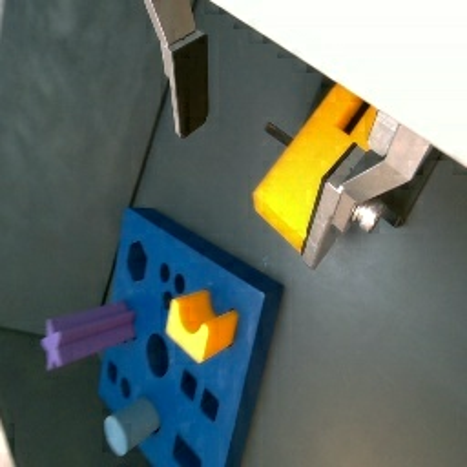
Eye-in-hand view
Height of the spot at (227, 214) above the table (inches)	0.0
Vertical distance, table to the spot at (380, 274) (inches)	0.0
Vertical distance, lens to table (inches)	12.0
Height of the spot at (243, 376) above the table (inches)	2.0
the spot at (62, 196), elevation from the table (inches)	3.1
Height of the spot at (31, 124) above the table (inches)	4.8
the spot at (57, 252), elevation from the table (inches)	2.8
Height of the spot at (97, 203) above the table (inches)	1.6
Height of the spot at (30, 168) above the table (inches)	4.6
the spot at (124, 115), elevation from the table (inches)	1.5
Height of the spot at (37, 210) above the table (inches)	4.0
